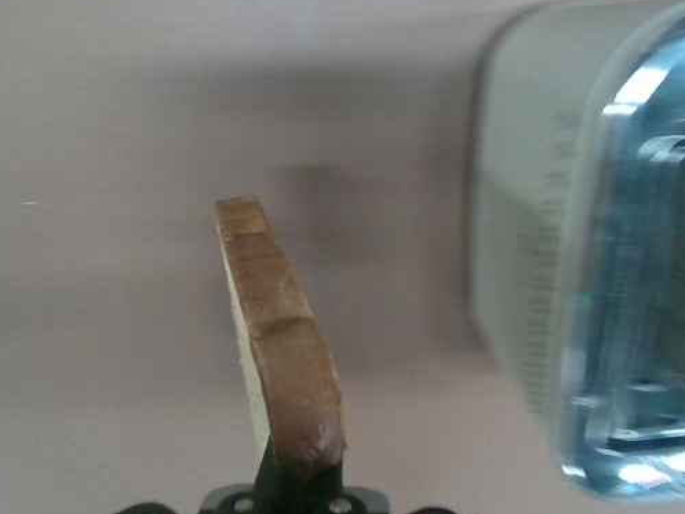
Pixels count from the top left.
[request] How far does point (440, 4) lie from the point of view of this shot, in cm? Reply in plain English.
[reply] Point (440, 4) lies at roughly 34.8 cm from the camera.
[request] Does the camera see point (415, 248) from a shorter distance than point (356, 481)?
[reply] Yes.
[request] I need to know which is nearer the camera, point (269, 185) or point (514, 94). Reply in plain English.
[reply] Of point (269, 185) and point (514, 94), the shallower in depth is point (514, 94).
[request] What is the direct line distance between point (514, 94) and point (269, 185), in cm? Reply in plain English.
[reply] Point (514, 94) and point (269, 185) are 17.8 cm apart.
